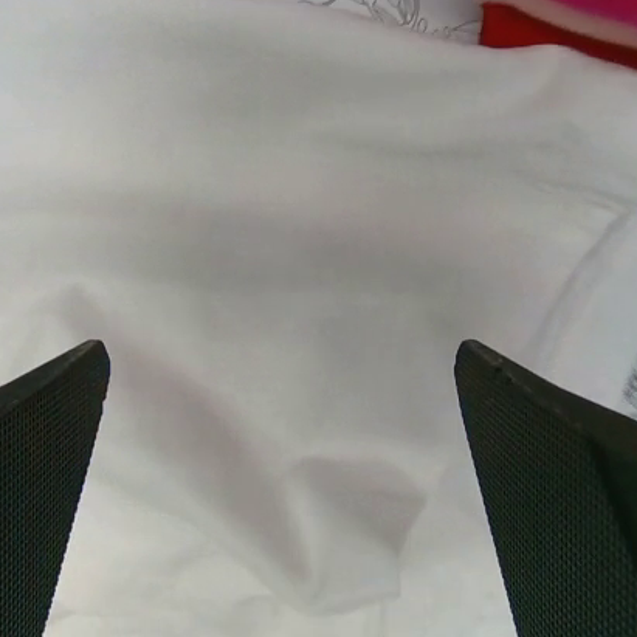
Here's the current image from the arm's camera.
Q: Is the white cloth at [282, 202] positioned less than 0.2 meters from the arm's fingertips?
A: Yep.
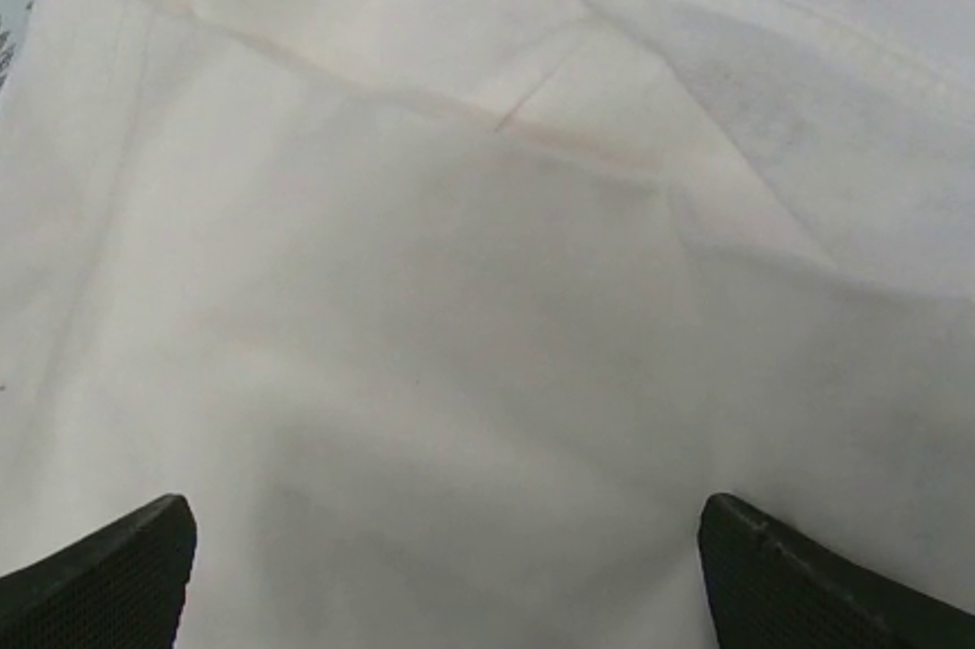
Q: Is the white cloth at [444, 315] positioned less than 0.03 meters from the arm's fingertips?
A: Nope.
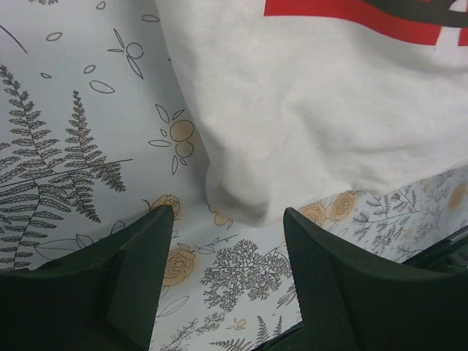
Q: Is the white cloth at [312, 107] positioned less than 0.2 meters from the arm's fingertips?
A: Yep.
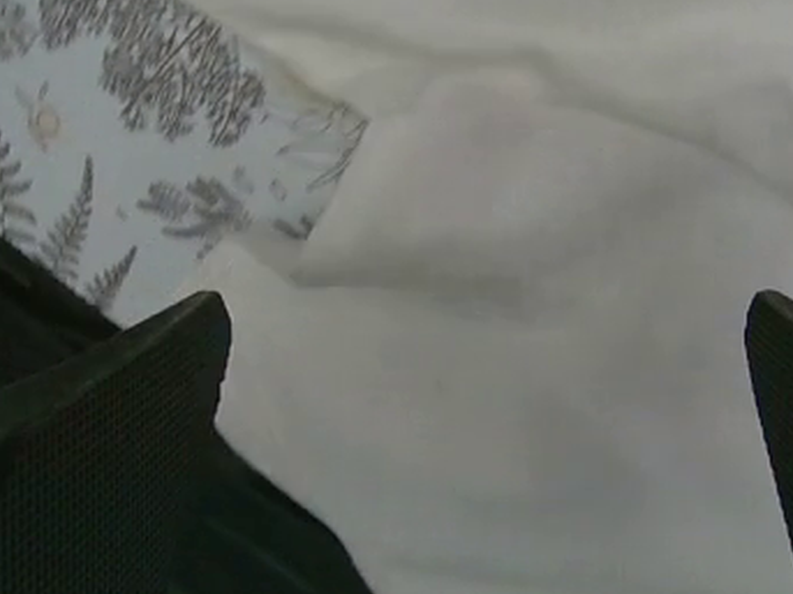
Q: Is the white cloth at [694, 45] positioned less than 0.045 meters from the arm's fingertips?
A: Nope.
